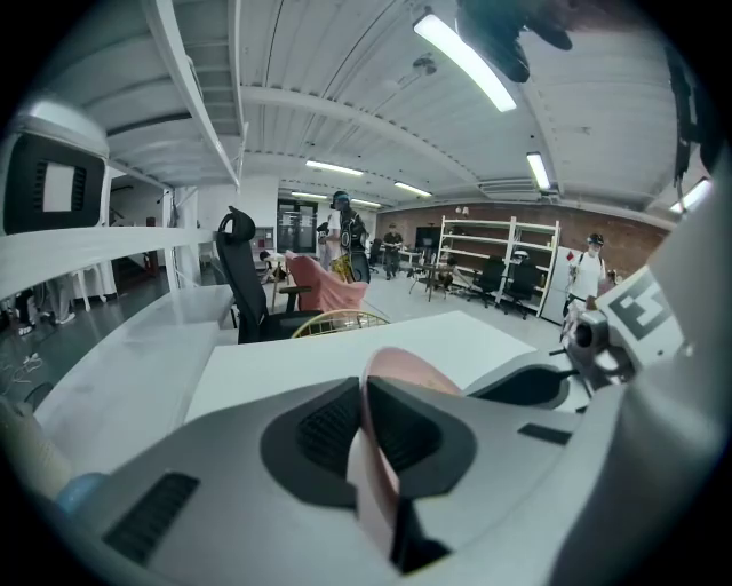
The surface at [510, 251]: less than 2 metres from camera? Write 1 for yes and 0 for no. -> 0
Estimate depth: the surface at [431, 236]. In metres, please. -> about 4.977 metres
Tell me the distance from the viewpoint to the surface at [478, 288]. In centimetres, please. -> about 383.9 centimetres
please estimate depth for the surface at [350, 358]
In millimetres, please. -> about 349 millimetres
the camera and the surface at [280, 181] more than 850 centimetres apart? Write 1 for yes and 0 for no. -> 0
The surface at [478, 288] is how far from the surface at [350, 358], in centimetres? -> about 453.2 centimetres
